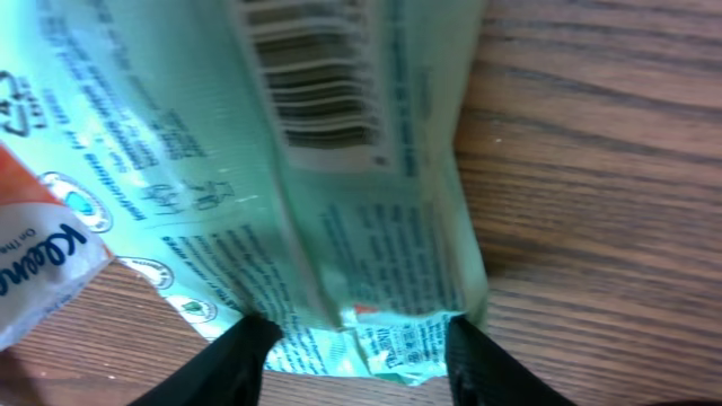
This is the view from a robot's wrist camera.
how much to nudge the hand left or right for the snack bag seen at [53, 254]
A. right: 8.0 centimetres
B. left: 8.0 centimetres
B
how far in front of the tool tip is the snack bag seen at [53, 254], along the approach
0.8 centimetres.
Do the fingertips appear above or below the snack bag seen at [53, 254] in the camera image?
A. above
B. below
B
